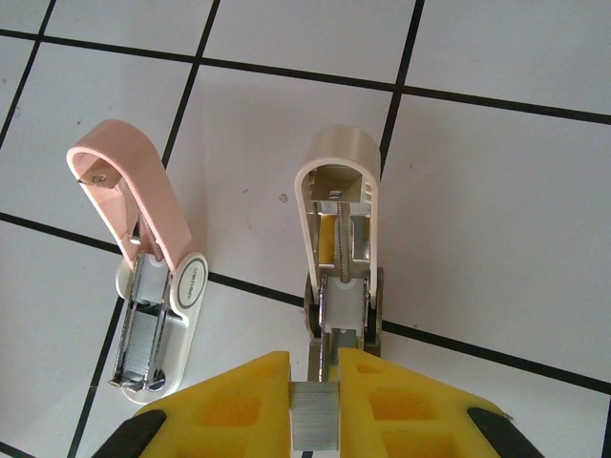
Depth of the point at 356,289 from the viewer?
Approximately 5.1in.

What's the camera depth reading for the point at 564,43?
6.1in or so.

Give the 3D distance separating the point at 293,226 and the point at 356,289.
Looks like 1.8in.

Guess how far the point at 533,127 is from the lens.
It's 6.0in away.

How far into the scene is the point at 319,121, counting from the camera?
Depth: 6.7in.

